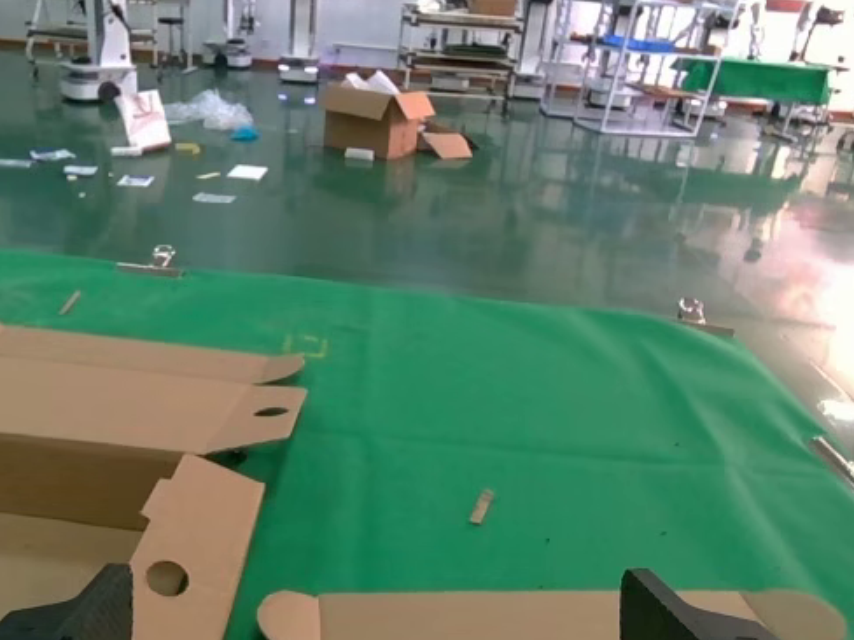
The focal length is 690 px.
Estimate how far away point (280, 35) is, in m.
5.697
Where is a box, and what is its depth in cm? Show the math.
Pixel: (377, 121)
Opposite edges: (326, 119), (416, 127)
Apparent span = sqrt((416 - 326)^2 + (127 - 119)^2) = 90 px
Actual span: about 54.1 cm
Depth = focal length * actual span / apparent span = 690 * 54.1 / 90 = 414.8 cm
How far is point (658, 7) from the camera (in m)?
4.628
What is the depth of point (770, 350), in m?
2.235
